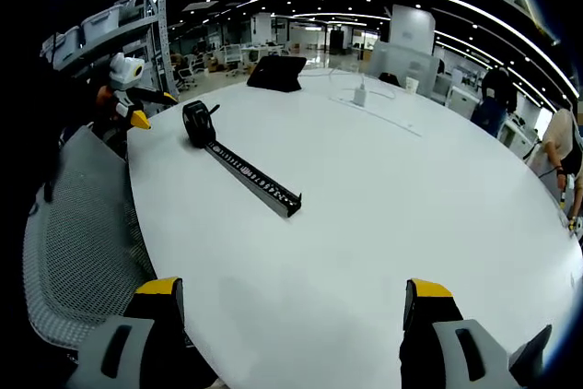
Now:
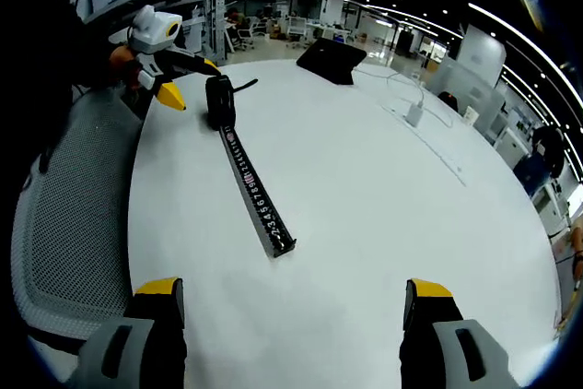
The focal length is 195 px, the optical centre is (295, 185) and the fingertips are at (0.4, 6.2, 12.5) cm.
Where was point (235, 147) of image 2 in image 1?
[224, 154]
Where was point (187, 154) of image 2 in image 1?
[181, 170]
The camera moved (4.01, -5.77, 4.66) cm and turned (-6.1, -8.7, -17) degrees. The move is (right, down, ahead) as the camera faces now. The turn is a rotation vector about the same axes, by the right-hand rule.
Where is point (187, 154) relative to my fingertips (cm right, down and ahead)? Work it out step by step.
Same point in image 1: (181, 170)
Lens distortion: large, but it has little effect on this depth
With the camera's turn undone = (181, 170) rotated by (6.1, 8.7, 17) degrees = (227, 124)
Parallax in x = 227 - 187 = 40 px
Pixels from centre = 227 - 295 = -68 px
Depth = (focal length * move right - pixels from centre * move ahead) / parallax = (195 * 4.01 - (-68) * 4.66) / 40 = (781.95 - (-316.88)) / 40 = 1098.83 / 40 = 27.5 cm
Right of the camera ≈ -17.3 cm
Down from the camera ≈ -4.9 cm
From the fingertips = (right, down, depth) - fingertips = (-17.3, -4.9, 27.5) - (0.4, 6.2, 12.5) = (-17.7, -11.1, 15.0) cm
Between the fingers? no
